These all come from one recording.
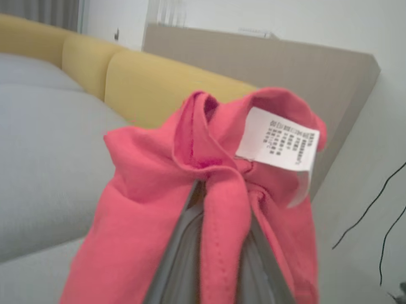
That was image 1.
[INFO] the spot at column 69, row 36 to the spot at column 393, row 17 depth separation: 133.6 centimetres
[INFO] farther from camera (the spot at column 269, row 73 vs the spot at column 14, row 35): the spot at column 14, row 35
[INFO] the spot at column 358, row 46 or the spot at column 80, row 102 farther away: the spot at column 80, row 102
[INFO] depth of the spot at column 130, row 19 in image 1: 178.9 centimetres
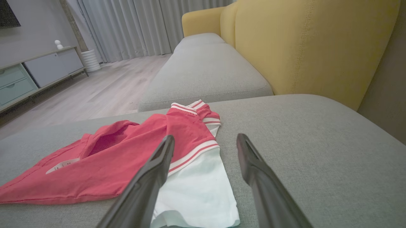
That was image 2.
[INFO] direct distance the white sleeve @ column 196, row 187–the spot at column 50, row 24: 362.5 centimetres
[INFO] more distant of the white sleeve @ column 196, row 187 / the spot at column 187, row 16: the spot at column 187, row 16
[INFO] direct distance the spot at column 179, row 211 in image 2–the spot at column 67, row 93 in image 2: 259.8 centimetres
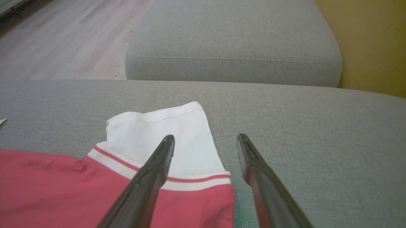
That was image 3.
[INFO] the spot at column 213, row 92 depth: 24.7 centimetres
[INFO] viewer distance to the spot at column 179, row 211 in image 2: 19.2 centimetres
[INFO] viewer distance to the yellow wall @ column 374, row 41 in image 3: 30.3 centimetres
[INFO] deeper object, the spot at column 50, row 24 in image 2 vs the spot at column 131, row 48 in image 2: the spot at column 131, row 48 in image 2
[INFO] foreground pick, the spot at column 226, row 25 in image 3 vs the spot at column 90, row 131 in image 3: the spot at column 90, row 131 in image 3
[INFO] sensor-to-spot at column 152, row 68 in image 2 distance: 246.1 centimetres
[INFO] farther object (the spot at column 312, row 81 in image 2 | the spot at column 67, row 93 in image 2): the spot at column 67, row 93 in image 2
